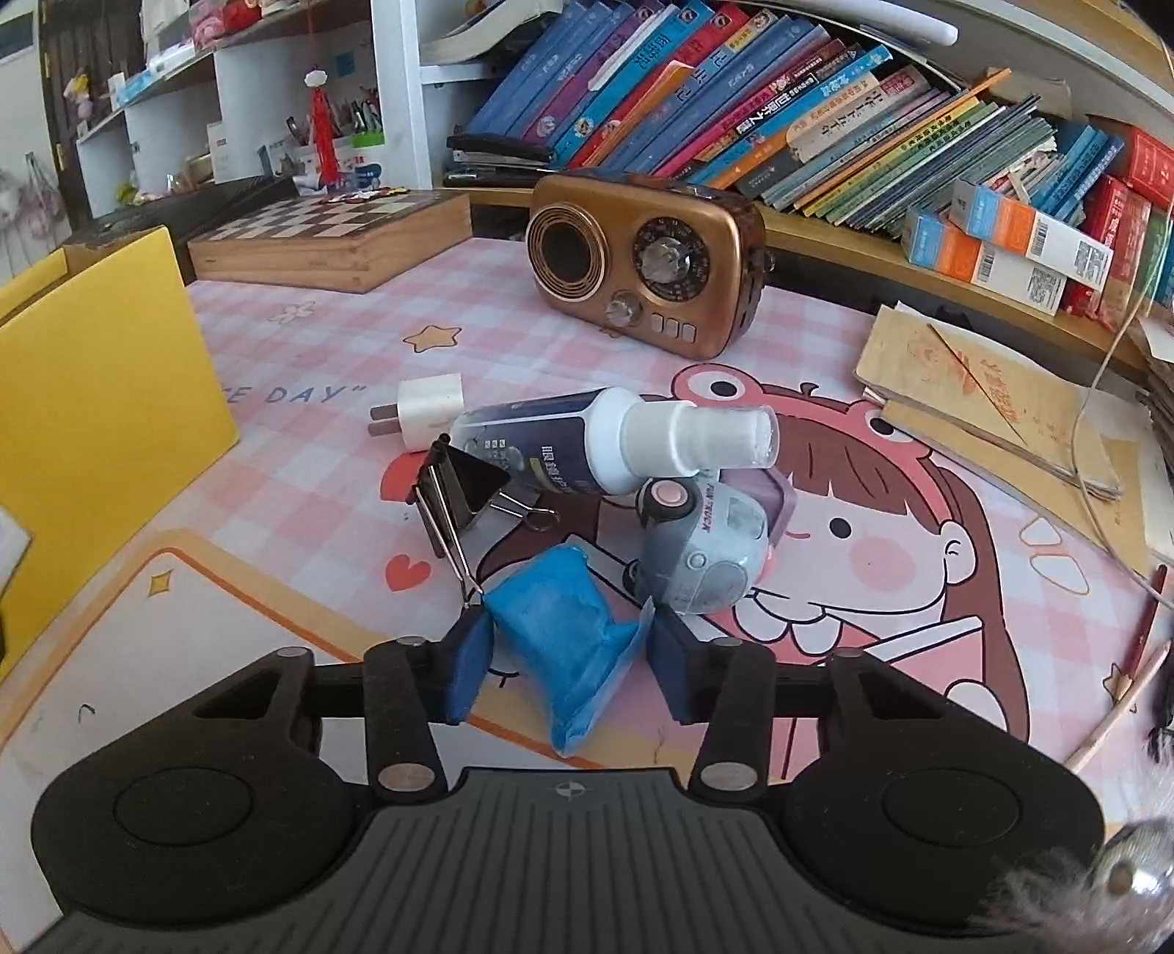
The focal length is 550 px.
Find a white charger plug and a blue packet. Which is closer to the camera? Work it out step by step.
White charger plug: at (425, 408), depth ≈ 21.8 cm
Blue packet: at (565, 630), depth ≈ 13.1 cm
Comparison: 13.1 < 21.8
Answer: blue packet
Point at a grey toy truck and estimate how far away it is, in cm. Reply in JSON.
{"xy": [700, 551], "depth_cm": 14.6}
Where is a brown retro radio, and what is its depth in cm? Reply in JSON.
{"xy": [646, 261], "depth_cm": 25.4}
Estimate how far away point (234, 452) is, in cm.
23.8
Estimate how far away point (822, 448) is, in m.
0.231
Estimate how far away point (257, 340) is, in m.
0.331
